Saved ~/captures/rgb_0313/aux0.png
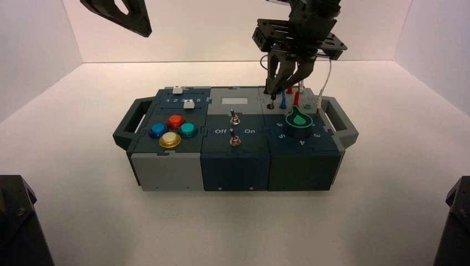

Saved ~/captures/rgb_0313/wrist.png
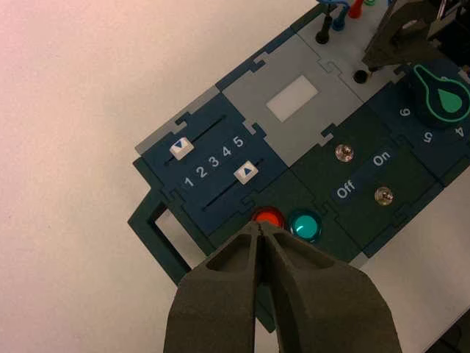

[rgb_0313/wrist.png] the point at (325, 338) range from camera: 6.9 centimetres.
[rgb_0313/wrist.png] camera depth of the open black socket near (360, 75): 30.9 centimetres.
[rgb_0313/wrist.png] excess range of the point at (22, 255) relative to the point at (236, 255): 27.3 centimetres.
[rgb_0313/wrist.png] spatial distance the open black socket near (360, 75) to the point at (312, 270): 27.5 centimetres.
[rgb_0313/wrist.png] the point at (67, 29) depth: 42.1 centimetres.
